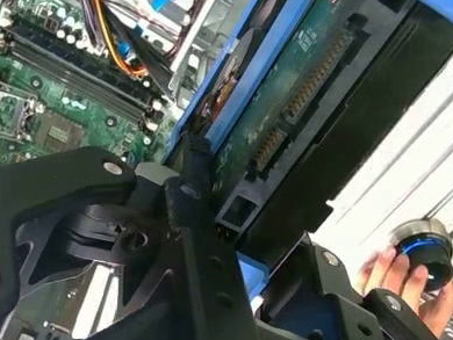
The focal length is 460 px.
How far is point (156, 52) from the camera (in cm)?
34.9
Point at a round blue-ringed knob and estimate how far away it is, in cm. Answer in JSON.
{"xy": [425, 247], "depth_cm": 47.9}
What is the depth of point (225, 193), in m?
0.123
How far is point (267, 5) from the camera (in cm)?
16.5
